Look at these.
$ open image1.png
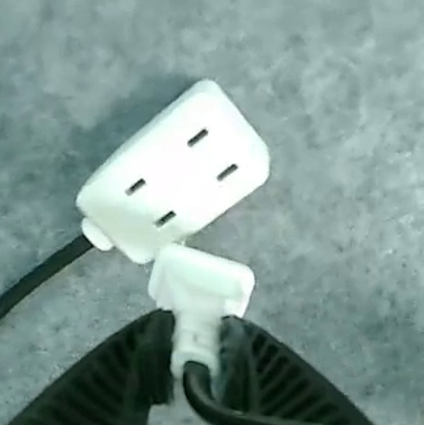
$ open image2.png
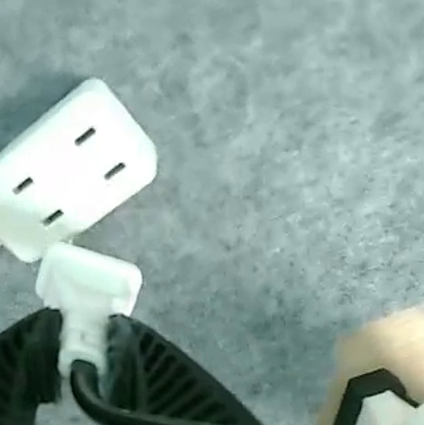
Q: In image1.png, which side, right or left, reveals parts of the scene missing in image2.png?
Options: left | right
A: left
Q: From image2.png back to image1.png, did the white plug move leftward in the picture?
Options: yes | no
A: no
